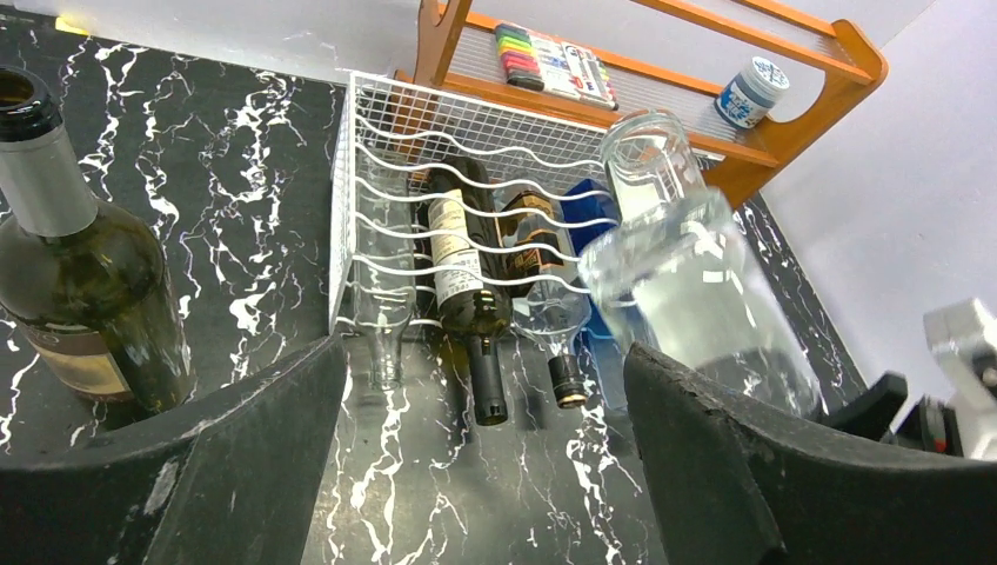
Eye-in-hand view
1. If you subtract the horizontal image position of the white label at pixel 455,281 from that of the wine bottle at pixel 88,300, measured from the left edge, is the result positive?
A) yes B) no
B)
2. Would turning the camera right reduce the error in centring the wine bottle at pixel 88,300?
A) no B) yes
A)
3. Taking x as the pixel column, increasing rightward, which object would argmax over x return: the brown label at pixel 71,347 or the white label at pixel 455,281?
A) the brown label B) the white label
B)
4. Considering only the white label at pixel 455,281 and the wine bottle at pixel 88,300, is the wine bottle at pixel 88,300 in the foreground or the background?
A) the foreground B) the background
A)
